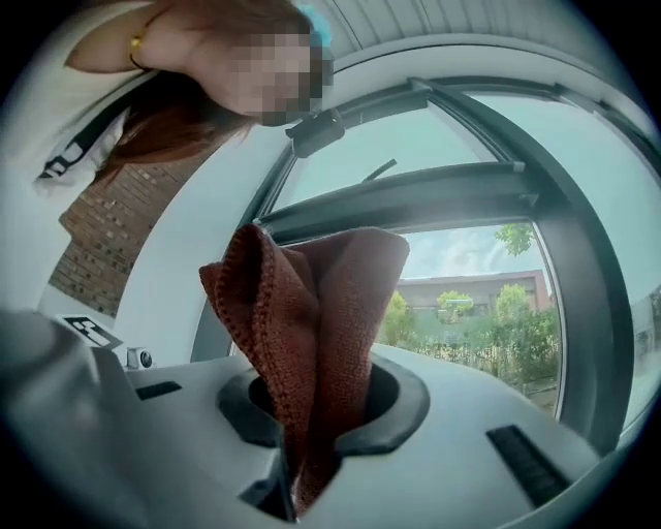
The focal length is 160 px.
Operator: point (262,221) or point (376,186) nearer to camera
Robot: It looks like point (376,186) is nearer.
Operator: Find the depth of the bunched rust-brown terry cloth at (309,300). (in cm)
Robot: Roughly 7 centimeters from the viewpoint.
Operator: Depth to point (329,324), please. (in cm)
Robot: 6 centimeters, roughly.
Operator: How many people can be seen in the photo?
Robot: One person
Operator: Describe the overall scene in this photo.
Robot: A fisheye view from a gripper shows an indoor space beside a large dark-framed window, with greenery and a building outside. A bunched fabric item in a reddish-brown colour stands upright in the middle, held at the dark opening of the grey gripper. A long-haired person with a blurred-out face leans in at the upper left, near a patch of brick wall.
